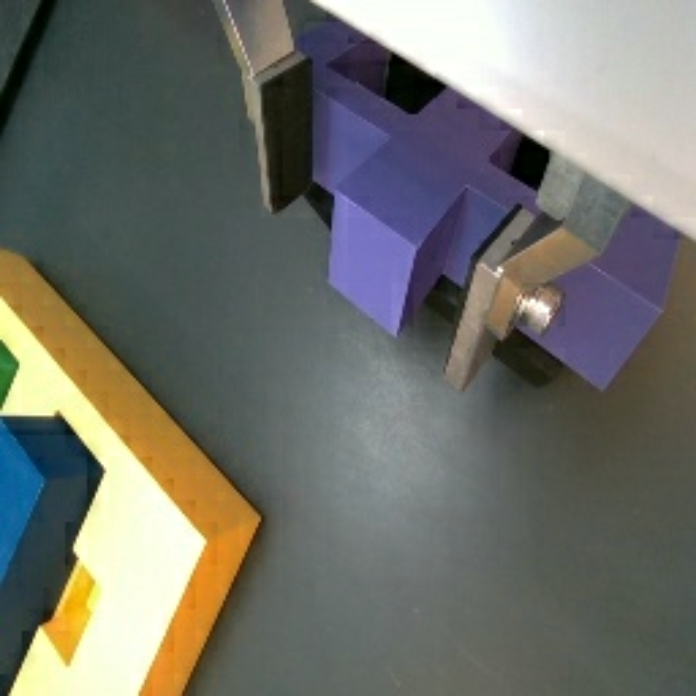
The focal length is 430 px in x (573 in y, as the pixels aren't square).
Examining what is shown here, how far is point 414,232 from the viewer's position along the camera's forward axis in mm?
128

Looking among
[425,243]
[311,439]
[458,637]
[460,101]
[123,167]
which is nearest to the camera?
[425,243]

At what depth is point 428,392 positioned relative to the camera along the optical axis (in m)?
0.212

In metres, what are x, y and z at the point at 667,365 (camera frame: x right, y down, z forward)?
(0.142, 0.005, 0.183)

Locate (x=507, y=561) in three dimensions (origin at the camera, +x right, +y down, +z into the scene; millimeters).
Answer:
(77, 73, 194)

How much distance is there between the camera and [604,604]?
0.594 ft

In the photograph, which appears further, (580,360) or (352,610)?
(352,610)

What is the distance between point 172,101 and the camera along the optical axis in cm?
27.8

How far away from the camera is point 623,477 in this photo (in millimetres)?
184

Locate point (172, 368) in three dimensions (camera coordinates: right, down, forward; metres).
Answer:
(-0.102, 0.008, 0.258)

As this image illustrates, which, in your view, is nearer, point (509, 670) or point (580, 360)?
point (580, 360)

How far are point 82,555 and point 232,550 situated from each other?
70mm

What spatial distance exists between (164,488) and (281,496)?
62 mm

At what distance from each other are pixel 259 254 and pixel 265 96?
0.362 ft

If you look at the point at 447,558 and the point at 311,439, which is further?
the point at 311,439

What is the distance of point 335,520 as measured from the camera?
220 mm

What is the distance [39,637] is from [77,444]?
72 millimetres

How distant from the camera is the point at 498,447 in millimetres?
200

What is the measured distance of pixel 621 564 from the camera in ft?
0.593

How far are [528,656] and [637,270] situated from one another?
0.134 m

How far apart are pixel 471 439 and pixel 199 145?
21.0 cm

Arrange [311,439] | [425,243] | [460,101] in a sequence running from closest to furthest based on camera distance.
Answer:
[425,243] < [460,101] < [311,439]

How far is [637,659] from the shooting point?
0.577ft
